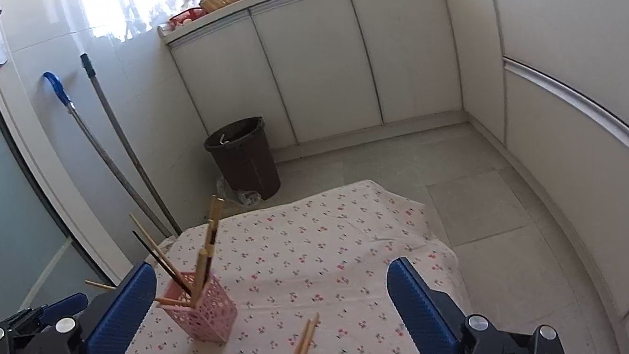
To push the pink lattice holder near (208, 320) out of the shot without it ever being centred, should the camera turn right or left?
Right.
Would you be wrong to say the pink lattice holder near (208, 320) is in neither the centre nor the right of the picture?
No.
